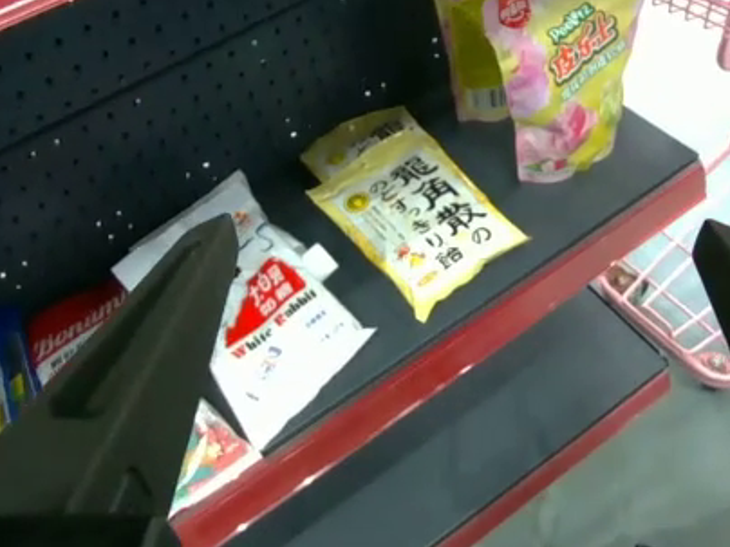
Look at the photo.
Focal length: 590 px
(1) Please report the distance between the lens and the snack bags at pixel [561, 55]. Report lengths in m.
Solution: 0.510 metres
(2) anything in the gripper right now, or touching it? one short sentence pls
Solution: The gripper doesn't appear to be holding anything; its jaws are open.
(3) The spot at [237, 154] is how far from the camera? Report lengths in m.
Solution: 0.657 metres
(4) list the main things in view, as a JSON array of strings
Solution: ["White Rabbit candy bag", "yellow bags with Japanese text", "pink and yellow pouch", "red Bonomi-like package partly hidden", "black shelves with red edges", "pink wire basket or cart", "black gripper jaws"]
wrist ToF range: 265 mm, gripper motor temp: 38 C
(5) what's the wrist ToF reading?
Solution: 265 mm
(6) Need to know the nearer one: the spot at [624, 250] or the spot at [655, 268].
Solution: the spot at [624, 250]
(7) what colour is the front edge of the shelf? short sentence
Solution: The front edge of the shelf is red.
